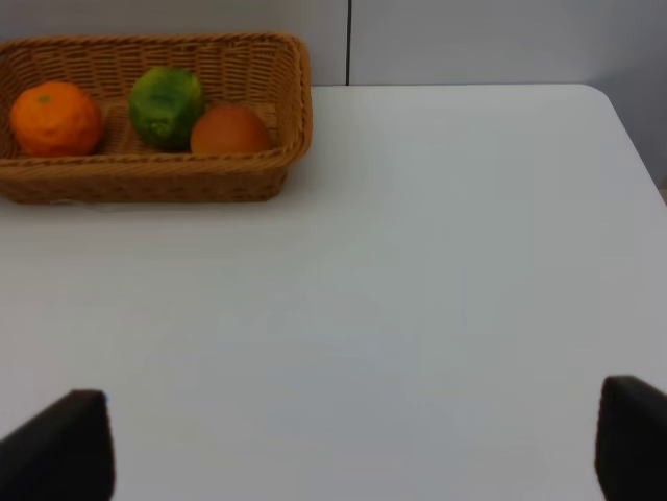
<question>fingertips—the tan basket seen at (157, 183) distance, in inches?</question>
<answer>17.2 in</answer>
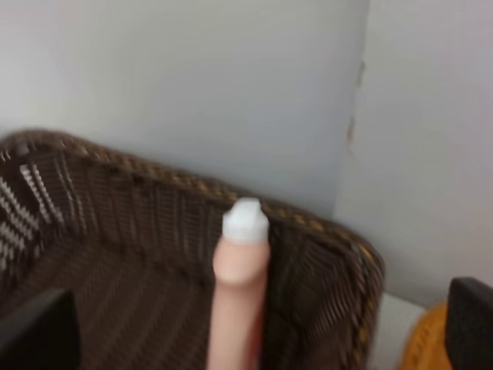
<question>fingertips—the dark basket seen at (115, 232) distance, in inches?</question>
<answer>14.9 in</answer>
